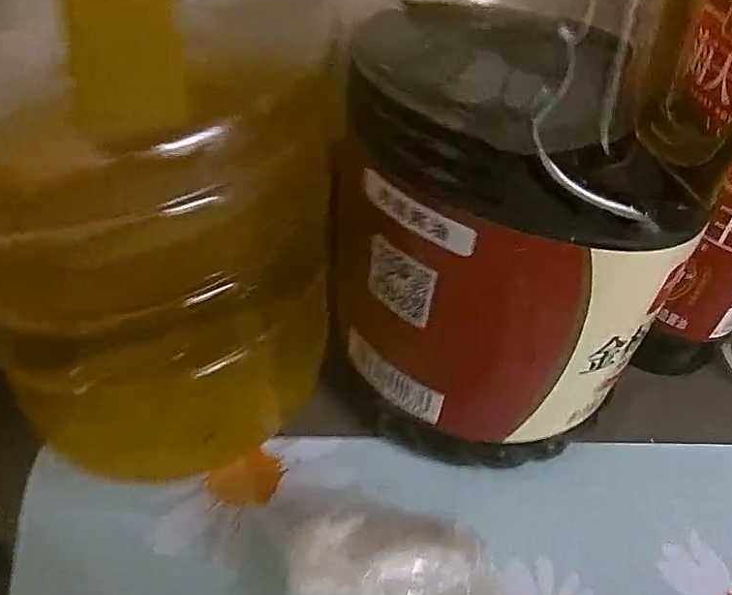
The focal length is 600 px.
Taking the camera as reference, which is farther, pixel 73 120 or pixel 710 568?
pixel 710 568

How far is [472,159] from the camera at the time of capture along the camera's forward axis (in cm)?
11.4

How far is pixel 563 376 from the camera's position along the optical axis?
0.148 m

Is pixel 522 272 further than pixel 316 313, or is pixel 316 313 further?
pixel 316 313

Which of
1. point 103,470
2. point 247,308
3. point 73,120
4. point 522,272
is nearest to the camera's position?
point 73,120

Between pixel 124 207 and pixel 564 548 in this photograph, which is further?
pixel 564 548

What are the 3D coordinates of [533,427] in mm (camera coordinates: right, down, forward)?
(49, 37, 166)

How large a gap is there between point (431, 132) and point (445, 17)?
1.51 inches

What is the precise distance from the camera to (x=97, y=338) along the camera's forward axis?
0.134 m

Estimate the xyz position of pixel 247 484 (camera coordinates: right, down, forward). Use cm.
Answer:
(-3.7, 5.6, 17.5)

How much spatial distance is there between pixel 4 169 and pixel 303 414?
125 mm

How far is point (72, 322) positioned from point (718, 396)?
0.757ft

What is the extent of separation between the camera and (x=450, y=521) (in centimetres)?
17.0

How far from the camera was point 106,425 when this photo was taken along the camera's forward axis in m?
0.159

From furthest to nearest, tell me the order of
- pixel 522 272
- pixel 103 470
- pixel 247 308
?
pixel 103 470, pixel 247 308, pixel 522 272

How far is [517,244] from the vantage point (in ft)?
0.395

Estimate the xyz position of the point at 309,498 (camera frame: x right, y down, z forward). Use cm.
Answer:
(-1.8, 6.0, 17.3)

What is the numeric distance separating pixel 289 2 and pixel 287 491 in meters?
0.136

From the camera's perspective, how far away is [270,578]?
15.5 centimetres

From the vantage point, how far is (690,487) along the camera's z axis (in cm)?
18.3

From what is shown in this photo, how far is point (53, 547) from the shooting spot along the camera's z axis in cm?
15.5

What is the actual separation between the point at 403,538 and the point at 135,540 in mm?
89

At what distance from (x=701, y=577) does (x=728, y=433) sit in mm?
65
